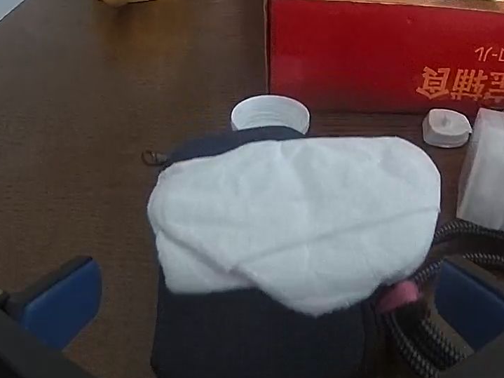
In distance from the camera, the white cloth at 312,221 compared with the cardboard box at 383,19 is closer.
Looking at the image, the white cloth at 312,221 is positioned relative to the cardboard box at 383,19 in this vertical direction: down.
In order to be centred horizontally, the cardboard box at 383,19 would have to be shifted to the left.
